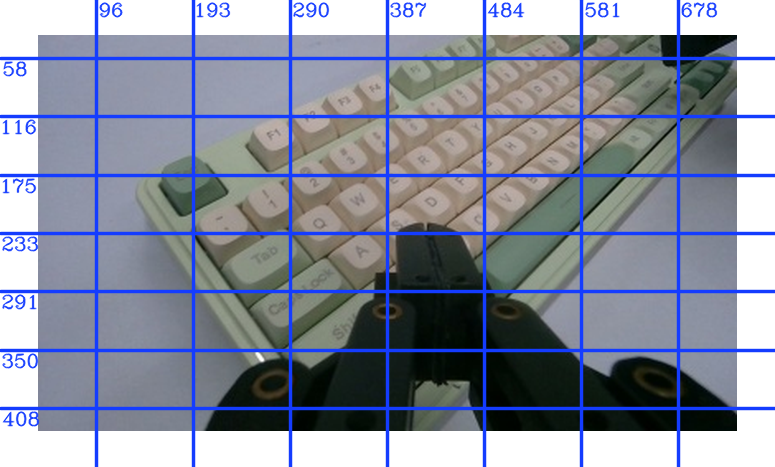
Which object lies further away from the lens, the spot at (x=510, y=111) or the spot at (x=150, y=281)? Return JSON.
{"estimate": "spot at (x=510, y=111)"}
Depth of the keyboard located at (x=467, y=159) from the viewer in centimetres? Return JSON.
{"estimate_cm": 17.2}
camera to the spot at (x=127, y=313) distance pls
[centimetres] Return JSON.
{"estimate_cm": 14.1}
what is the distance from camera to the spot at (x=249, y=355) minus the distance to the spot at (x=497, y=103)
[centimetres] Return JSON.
{"estimate_cm": -7.5}
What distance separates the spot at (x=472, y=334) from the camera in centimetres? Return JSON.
{"estimate_cm": 7.2}
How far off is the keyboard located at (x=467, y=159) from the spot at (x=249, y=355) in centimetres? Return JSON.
{"estimate_cm": 12.5}
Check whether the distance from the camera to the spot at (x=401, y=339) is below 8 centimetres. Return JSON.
{"estimate": true}
